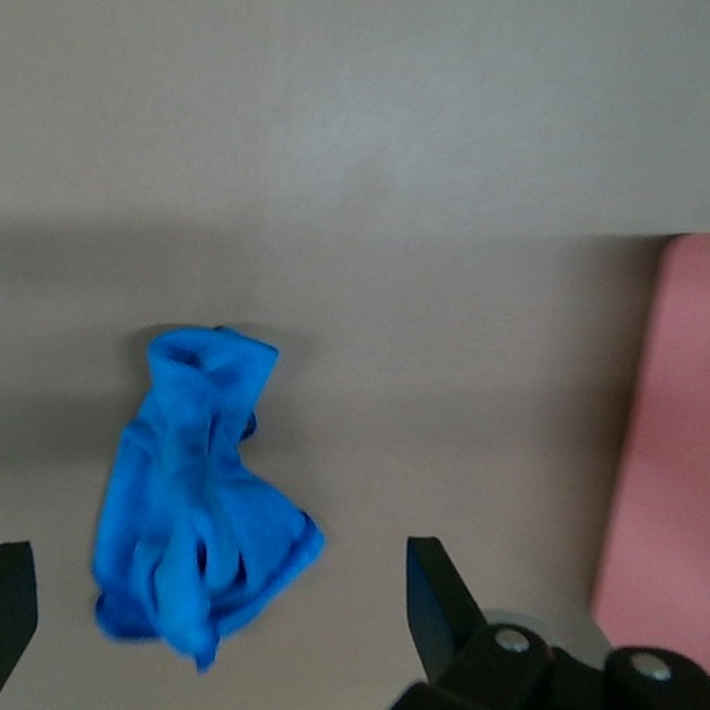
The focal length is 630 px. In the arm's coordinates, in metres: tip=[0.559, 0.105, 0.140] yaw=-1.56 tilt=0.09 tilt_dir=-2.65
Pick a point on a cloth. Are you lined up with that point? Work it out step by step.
Cloth: pixel (202, 490)
Going straight down, the gripper lands at: (225, 413)
Gap right in the picture ≈ -0.009 m
Gap up in the picture ≈ -0.027 m
Picture right, in the arm's axes = (cos(yaw), sin(yaw)) = (cos(-1.56), sin(-1.56)) = (0.011, -1.000)
Picture up, in the arm's axes = (-sin(yaw), cos(yaw)) = (1.000, 0.011)
Move = gap right × picture right + gap up × picture up = -0.009 × (0.011, -1.000) + (-0.027) × (1.000, 0.011) = (-0.027, 0.009) m
Target = tip + move = (0.559, 0.105) + (-0.027, 0.009) = (0.532, 0.114) m
Length of the move = √((-0.027)² + 0.009²) = 0.028 m
Lined up (within 0.02 m)? 0.028 ≥ 0.02, so no
